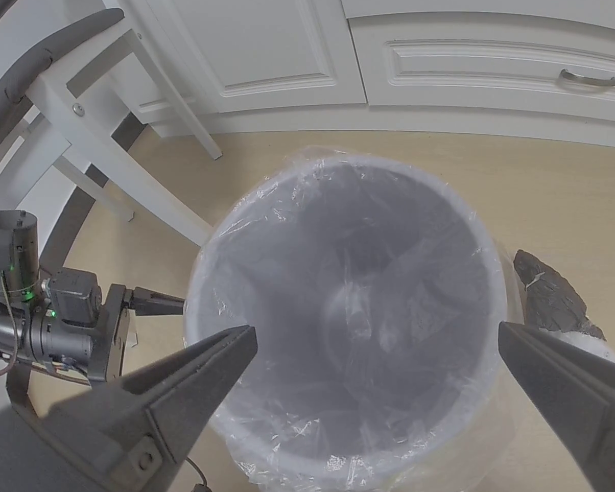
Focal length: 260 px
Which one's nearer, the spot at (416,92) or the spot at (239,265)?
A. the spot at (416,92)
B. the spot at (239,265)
B
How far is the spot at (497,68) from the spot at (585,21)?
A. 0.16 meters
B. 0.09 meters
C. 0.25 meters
A
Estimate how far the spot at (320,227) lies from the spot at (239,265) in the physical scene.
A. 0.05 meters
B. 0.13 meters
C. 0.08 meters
C
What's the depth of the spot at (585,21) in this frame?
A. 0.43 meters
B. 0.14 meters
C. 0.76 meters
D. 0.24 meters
B
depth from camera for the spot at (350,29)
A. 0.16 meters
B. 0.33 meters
B
